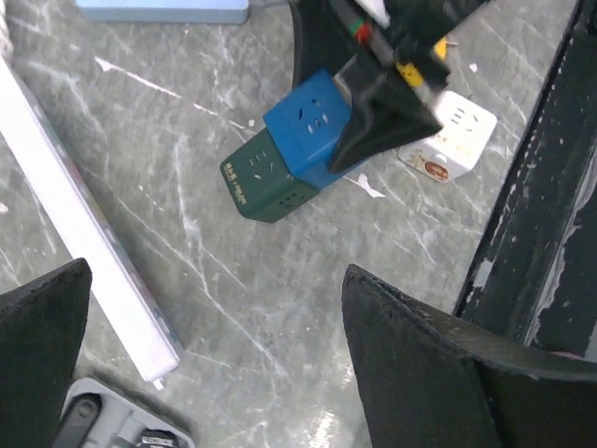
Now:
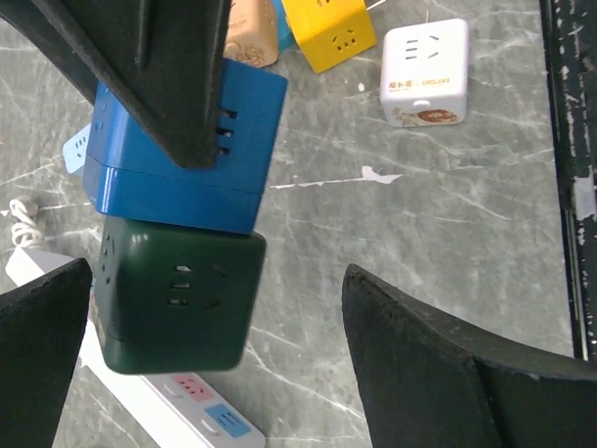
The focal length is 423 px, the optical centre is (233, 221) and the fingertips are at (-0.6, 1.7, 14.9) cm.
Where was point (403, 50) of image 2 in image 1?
[452, 112]
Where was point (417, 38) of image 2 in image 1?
[464, 111]
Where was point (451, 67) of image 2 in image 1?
[475, 148]
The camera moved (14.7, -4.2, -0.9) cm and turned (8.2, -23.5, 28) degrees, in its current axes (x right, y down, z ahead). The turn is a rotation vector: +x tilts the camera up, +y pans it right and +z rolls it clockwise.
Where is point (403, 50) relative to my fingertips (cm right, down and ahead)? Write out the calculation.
Match in image 1: (452, 112)
Lens distortion: small
With the camera's turn undone = (452, 112) rotated by (-8.2, 23.5, -28) degrees = (620, -15)
Shift in x = 620 - 403 = 217 px
Pixels from centre = 620 - 233 = 387 px
Depth = (focal length · move right - pixels from centre · move ahead) / shift = (423 · 14.7 - 387 · (-0.9)) / 217 = (6218.1 - (-348.3)) / 217 = 6566.4 / 217 = 30.3 cm
Right of the camera ≈ 12.3 cm
Down from the camera ≈ -12.4 cm
From the fingertips = (right, down, depth) - fingertips = (12.3, -12.4, 30.3) - (-0.6, 1.7, 14.9) = (12.9, -14.1, 15.4) cm
Between the fingers? no
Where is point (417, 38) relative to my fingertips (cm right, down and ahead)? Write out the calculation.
Match in image 1: (464, 111)
Lens distortion: small
With the camera's turn undone = (464, 111) rotated by (-8.2, 23.5, -28) degrees = (637, -26)
Shift in x = 637 - 417 = 220 px
Pixels from centre = 637 - 233 = 404 px
Depth = (focal length · move right - pixels from centre · move ahead) / shift = (423 · 14.7 - 404 · (-0.9)) / 220 = (6218.1 - (-363.6)) / 220 = 6581.7 / 220 = 29.9 cm
Right of the camera ≈ 13.2 cm
Down from the camera ≈ -13.1 cm
From the fingertips = (right, down, depth) - fingertips = (13.2, -13.1, 29.9) - (-0.6, 1.7, 14.9) = (13.8, -14.8, 15.0) cm
Between the fingers? no
